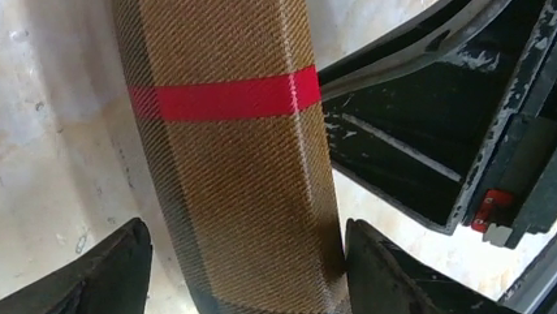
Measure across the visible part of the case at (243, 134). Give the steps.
Actual size ~ 5.1 cm
Edge pixels: (145, 151), (323, 122)
Size in the image = sqrt((323 - 145)**2 + (151 - 122)**2) = 180 px
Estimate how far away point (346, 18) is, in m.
0.237
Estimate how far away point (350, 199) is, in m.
0.261
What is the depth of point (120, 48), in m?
0.139
